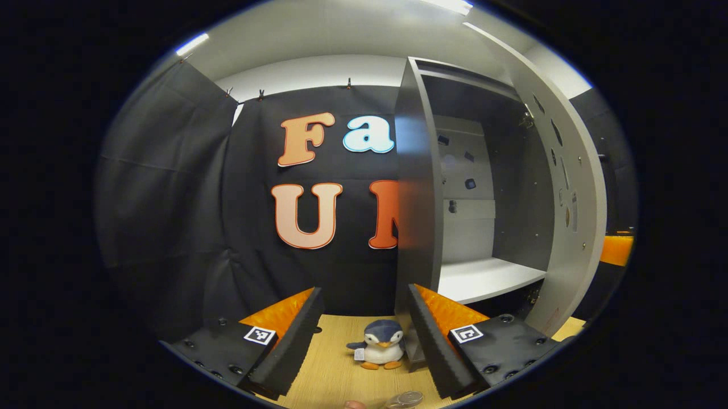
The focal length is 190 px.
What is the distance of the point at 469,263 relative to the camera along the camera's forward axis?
490 mm

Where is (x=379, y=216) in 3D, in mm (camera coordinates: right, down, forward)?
(68, 44, 711)

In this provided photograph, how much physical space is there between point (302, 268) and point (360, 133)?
74.8 cm

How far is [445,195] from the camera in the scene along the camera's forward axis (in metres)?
0.558

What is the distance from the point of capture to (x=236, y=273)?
27.86 inches

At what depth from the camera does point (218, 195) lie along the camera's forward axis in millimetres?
702

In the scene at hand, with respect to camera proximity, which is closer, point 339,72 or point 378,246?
point 378,246

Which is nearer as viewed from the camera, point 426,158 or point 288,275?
point 426,158

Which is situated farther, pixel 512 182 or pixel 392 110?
pixel 392 110

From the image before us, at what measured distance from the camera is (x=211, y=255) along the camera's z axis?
0.599 meters

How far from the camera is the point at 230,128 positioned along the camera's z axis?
75.6 centimetres

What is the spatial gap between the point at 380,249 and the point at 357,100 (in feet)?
2.808

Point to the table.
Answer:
(329,375)

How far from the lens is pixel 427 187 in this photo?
0.307 m

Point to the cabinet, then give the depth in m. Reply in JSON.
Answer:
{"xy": [418, 187], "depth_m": 0.370}

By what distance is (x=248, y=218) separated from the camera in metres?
0.754

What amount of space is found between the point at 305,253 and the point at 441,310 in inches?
27.85

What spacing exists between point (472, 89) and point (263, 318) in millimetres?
640

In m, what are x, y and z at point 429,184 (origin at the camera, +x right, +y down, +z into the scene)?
(0.117, -0.042, 0.296)
